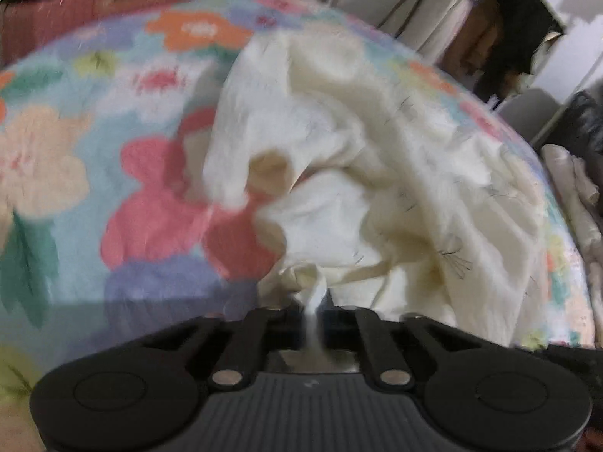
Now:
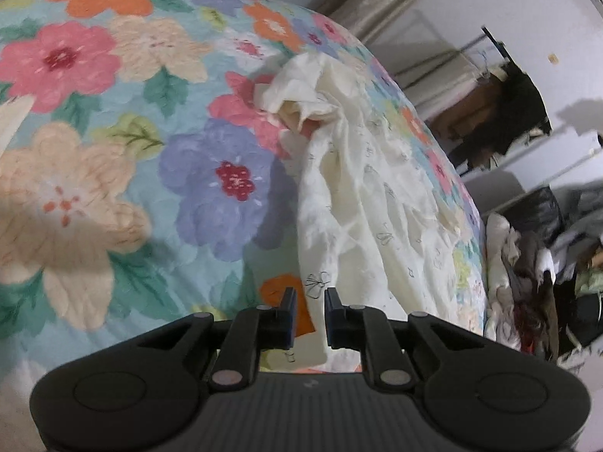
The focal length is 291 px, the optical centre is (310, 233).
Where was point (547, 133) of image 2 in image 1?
[561, 33]
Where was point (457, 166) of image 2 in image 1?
[487, 102]
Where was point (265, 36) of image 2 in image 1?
[186, 48]
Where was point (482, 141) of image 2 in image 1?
[503, 66]
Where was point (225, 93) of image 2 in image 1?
[125, 196]
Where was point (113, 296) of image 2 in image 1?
out of view
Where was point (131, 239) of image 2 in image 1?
out of view
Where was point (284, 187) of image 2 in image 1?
hidden
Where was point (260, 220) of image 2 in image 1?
hidden
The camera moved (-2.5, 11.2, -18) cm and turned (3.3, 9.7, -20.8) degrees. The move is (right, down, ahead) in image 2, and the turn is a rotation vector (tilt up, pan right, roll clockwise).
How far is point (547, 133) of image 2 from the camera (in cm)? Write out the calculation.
Match in image 1: (561, 33)
Lens distortion: too large to triangulate
Estimated depth ≈ 100.7 cm
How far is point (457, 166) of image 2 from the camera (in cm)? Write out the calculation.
Match in image 1: (487, 102)
Lens distortion: too large to triangulate
Estimated depth ≈ 127.3 cm
